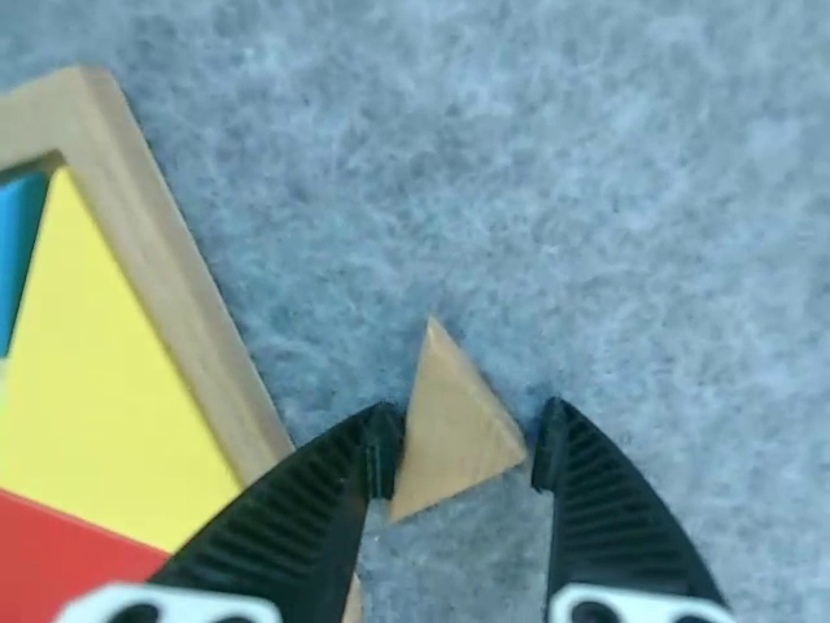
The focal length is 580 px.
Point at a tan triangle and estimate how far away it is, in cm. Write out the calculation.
Location: (453, 426)
Endpoints: (406, 418), (524, 440)
Size in the image = sqrt((524 - 406)**2 + (440 - 418)**2) = 120 px
Physical size ~ 2.5 cm
Distance from the camera = focal length * physical size / size in the image = 580 * 2.5 / 120 = 12.1 cm
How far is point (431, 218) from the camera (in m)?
0.10
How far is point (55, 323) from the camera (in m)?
0.11
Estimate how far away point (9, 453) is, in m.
0.12
